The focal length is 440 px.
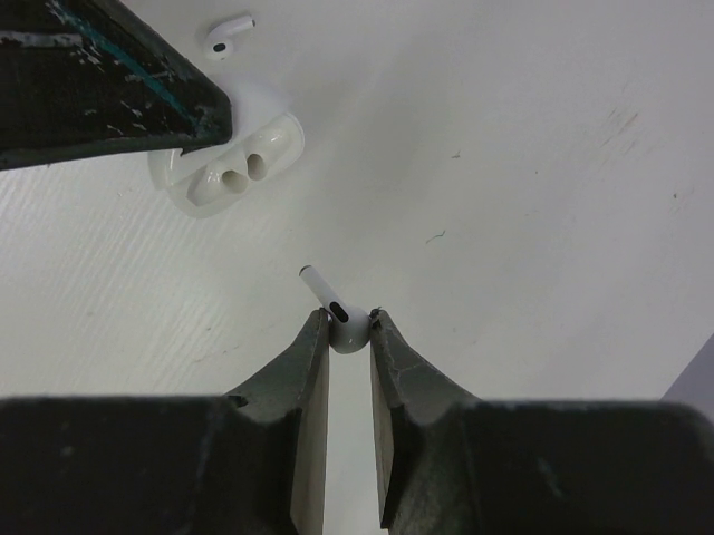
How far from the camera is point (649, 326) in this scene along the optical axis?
0.430 meters

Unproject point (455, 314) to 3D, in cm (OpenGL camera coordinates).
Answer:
(7.9, -3.7, -34.9)

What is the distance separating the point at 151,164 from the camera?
0.116 m

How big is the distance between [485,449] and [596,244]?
0.392m

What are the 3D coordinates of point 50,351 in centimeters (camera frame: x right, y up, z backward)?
(-18.6, -5.0, -26.2)

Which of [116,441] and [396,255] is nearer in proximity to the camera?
[116,441]

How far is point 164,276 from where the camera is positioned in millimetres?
268

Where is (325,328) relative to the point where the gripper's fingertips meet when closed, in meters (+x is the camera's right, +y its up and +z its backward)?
(-0.007, 0.000, 0.024)

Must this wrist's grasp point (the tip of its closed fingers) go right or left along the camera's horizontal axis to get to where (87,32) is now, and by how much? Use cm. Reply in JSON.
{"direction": "left", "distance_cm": 5.4}

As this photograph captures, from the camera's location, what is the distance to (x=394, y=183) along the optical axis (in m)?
0.295

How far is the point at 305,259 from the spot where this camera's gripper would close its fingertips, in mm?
149

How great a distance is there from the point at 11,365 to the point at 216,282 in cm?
12.8

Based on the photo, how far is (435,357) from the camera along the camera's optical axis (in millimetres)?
357

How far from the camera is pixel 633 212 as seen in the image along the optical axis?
0.371 m

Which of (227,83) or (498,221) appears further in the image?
(498,221)

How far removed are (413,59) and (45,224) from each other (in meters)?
0.236

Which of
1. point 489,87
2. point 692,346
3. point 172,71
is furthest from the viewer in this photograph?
point 692,346

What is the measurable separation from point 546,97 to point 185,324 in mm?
294

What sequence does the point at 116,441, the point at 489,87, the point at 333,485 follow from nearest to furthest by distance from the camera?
1. the point at 116,441
2. the point at 489,87
3. the point at 333,485

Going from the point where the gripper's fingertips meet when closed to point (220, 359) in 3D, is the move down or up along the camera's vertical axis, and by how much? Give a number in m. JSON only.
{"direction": "down", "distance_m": 0.045}

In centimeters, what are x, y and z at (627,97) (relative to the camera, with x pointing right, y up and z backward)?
(20.7, 13.1, -33.0)

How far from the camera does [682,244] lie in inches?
15.94

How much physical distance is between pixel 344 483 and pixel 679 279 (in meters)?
0.374

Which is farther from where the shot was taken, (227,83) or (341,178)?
(341,178)

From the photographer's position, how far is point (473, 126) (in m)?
0.298

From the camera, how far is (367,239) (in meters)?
0.302
